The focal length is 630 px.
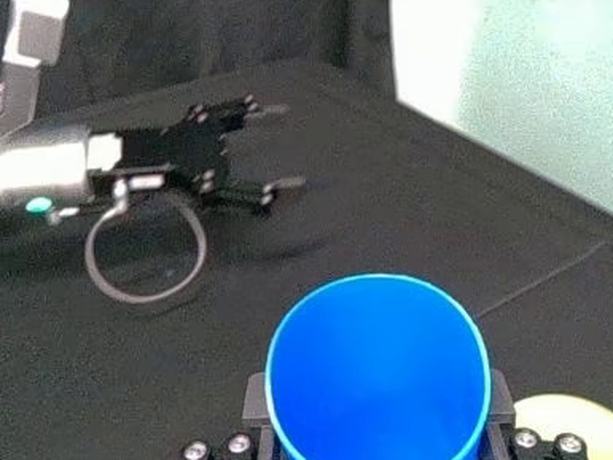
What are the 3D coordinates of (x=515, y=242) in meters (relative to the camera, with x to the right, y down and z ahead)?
(0.175, 0.011, 0.517)

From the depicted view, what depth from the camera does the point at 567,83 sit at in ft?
2.841

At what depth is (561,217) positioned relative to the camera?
540 millimetres

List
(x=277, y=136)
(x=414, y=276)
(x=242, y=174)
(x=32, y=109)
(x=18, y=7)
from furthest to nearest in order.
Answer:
1. (x=277, y=136)
2. (x=242, y=174)
3. (x=414, y=276)
4. (x=32, y=109)
5. (x=18, y=7)

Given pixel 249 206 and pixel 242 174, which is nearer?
pixel 249 206

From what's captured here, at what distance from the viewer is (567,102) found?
87.8cm

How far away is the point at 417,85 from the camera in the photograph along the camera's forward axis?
1.168m

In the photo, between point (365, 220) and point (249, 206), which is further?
point (365, 220)

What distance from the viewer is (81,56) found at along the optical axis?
79.9 cm

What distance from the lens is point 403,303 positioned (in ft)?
0.597

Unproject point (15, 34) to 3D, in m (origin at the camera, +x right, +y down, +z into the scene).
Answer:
(-0.156, -0.106, 0.339)

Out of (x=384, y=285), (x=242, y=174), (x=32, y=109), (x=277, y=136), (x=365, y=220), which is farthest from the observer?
(x=277, y=136)

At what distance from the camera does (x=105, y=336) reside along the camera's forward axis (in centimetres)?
46.3

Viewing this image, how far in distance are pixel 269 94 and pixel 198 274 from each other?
375 mm

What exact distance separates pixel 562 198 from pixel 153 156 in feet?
1.200

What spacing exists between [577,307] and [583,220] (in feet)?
0.394

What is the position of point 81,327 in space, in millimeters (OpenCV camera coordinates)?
(-165, 71, 473)

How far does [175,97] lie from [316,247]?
40.2 cm

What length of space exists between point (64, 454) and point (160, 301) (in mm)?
137

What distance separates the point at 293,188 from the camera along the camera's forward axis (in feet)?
1.471

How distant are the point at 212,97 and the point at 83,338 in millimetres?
443

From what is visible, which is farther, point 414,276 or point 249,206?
point 414,276

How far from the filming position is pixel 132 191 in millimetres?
447
